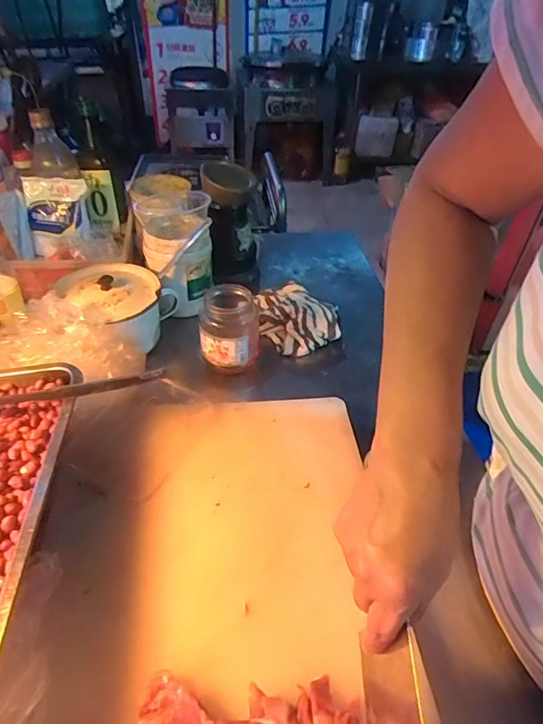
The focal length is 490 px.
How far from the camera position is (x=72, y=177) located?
82.1 centimetres

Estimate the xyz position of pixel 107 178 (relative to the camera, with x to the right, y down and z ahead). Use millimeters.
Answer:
(-285, -319, 843)

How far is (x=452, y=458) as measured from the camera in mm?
326

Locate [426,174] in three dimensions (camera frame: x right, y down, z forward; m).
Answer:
(0.112, -0.135, 0.351)

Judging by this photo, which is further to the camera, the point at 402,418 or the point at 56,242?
the point at 56,242

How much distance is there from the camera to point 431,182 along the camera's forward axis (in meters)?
0.346

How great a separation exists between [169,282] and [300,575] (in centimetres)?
47.4

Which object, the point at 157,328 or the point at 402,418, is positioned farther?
the point at 157,328

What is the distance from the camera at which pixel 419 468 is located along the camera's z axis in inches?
12.76

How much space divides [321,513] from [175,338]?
1.387 feet

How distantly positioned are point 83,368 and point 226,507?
25.0cm

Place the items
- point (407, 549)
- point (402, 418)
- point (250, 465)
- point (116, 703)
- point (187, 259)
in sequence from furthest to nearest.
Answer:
point (187, 259) → point (250, 465) → point (116, 703) → point (402, 418) → point (407, 549)

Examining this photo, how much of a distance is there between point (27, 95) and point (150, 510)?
860mm

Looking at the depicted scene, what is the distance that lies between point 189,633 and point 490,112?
0.455 meters

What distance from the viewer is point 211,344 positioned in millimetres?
673

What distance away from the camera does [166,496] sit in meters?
0.525

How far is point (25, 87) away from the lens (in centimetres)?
88.5

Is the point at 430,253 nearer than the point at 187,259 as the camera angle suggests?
Yes

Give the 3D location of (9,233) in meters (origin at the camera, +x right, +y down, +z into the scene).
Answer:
(-0.424, -0.208, 0.784)

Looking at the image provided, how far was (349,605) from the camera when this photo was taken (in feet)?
1.468

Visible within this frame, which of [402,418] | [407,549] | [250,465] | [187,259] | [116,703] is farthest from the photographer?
[187,259]

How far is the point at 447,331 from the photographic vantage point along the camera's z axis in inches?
13.70

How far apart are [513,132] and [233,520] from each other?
1.367ft
